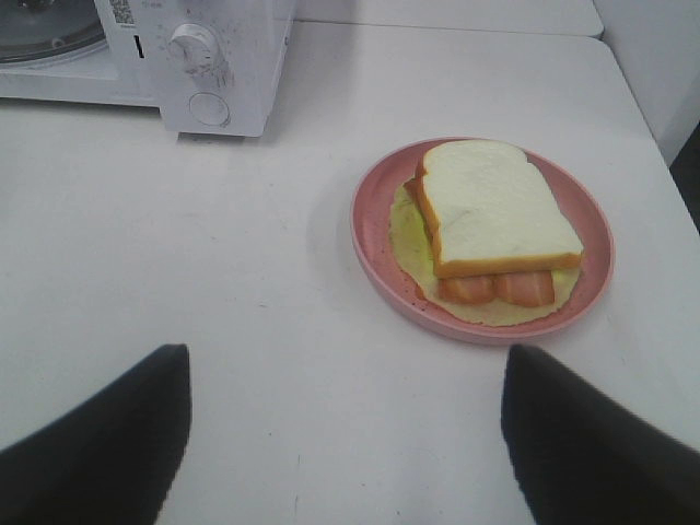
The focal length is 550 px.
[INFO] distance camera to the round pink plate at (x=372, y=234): 46 centimeters
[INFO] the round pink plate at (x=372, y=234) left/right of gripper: right
